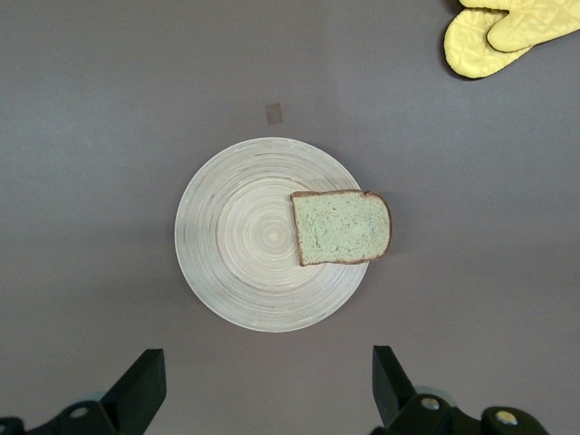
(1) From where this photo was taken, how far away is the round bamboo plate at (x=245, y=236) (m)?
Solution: 0.561 m
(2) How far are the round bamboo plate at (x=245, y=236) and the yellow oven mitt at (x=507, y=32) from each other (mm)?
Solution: 485 mm
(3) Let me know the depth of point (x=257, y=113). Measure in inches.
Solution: 21.3 in
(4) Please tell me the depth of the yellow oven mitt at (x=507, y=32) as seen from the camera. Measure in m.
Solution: 0.494 m
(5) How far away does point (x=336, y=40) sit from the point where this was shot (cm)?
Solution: 52.2 cm
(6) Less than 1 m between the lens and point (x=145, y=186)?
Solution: Yes
